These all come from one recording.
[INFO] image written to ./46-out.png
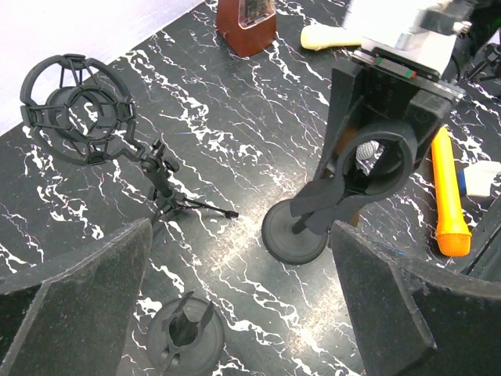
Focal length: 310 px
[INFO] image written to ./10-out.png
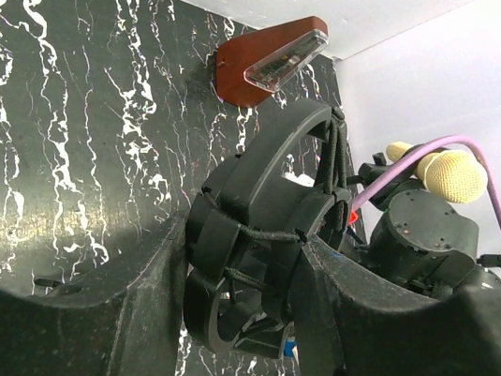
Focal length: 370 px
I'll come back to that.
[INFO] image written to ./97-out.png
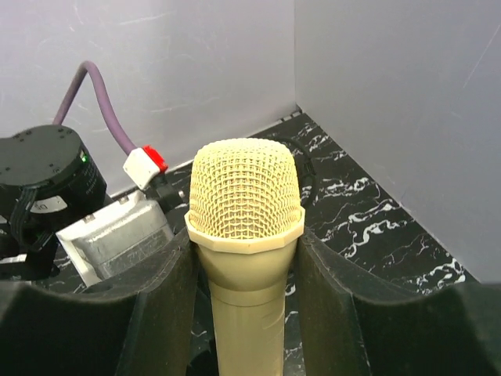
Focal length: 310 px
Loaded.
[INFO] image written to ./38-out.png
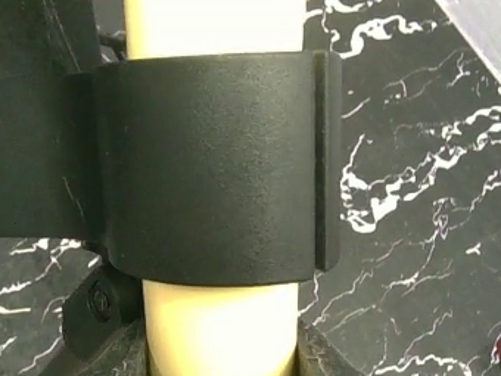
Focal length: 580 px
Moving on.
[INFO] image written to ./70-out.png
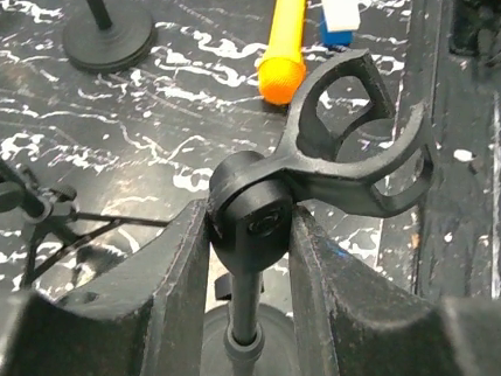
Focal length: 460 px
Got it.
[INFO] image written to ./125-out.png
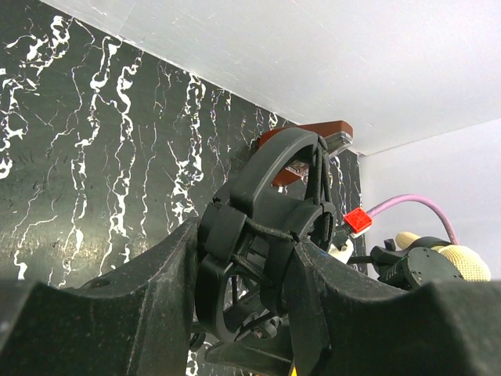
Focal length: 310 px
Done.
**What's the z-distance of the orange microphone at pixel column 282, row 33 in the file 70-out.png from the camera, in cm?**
47.5 centimeters.

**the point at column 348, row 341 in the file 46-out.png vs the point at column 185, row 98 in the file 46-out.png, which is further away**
It's the point at column 185, row 98 in the file 46-out.png.

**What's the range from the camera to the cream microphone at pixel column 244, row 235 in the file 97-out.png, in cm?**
I'd say 11.6 centimeters.

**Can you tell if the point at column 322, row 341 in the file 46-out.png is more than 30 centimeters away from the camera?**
yep

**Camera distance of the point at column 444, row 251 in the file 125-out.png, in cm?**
Maybe 30.8 centimeters.

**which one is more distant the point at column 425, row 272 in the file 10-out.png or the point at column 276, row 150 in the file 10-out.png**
The point at column 425, row 272 in the file 10-out.png, it's more distant.

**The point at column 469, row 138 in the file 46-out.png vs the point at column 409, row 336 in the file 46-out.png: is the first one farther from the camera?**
yep

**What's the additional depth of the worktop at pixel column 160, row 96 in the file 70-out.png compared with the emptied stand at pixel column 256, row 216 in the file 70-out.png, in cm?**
I'd say 37.1 centimeters.

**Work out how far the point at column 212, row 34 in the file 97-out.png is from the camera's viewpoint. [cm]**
63.0 centimeters.

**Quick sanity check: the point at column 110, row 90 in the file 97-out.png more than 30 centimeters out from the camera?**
yep

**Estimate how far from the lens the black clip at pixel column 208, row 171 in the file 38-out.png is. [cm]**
I'd estimate 9.9 centimeters.

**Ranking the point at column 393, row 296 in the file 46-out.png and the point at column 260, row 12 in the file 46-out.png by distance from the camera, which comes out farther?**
The point at column 260, row 12 in the file 46-out.png is farther.

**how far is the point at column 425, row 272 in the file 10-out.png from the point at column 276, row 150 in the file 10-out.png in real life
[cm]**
Close to 23.0 centimeters.

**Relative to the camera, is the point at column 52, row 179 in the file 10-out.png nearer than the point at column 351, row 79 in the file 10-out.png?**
yep

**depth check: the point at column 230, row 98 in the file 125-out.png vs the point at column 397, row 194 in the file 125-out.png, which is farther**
Probably the point at column 397, row 194 in the file 125-out.png.

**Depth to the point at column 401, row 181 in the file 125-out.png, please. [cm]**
The point at column 401, row 181 in the file 125-out.png sits about 89.0 centimeters away.

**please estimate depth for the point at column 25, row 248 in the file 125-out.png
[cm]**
It's 37.9 centimeters away.

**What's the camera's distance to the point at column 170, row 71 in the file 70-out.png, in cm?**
I'd say 51.1 centimeters.

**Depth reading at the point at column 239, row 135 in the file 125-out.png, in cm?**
The point at column 239, row 135 in the file 125-out.png sits about 65.3 centimeters away.

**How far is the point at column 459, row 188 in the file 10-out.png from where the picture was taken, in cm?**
It's 32.9 centimeters away.

